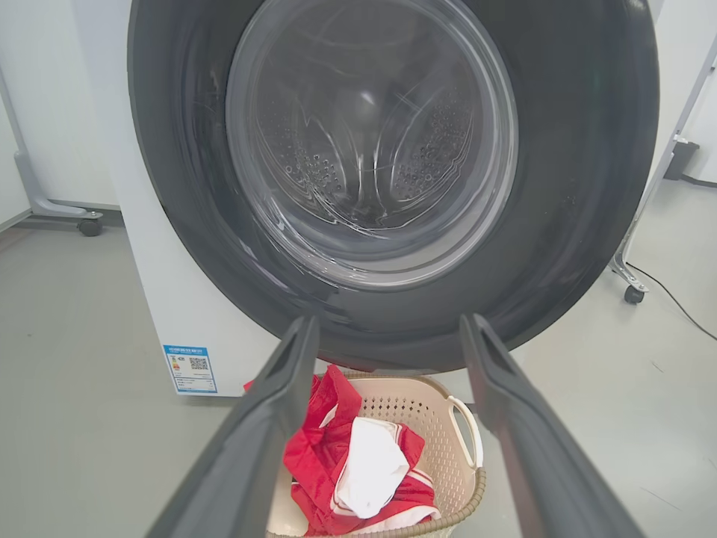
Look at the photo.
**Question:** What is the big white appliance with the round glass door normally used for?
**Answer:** It is normally used for washing clothes.

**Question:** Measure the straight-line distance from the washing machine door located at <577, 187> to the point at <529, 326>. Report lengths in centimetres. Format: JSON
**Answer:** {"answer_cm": 13.1}

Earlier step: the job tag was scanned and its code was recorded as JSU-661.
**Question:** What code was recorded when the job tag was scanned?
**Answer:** The recorded code was JSU-661.

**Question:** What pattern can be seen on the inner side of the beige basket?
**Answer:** It has a pattern of many small holes.

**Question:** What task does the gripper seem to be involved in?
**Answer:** It seems to be doing laundry, with clothes to be moved between the basket and the washing machine.

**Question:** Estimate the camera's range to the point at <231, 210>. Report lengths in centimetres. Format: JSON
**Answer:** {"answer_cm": 43.9}

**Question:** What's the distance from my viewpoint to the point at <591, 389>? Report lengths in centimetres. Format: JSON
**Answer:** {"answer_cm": 69.5}

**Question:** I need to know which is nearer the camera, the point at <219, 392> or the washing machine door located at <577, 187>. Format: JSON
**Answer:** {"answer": "washing machine door located at <577, 187>"}

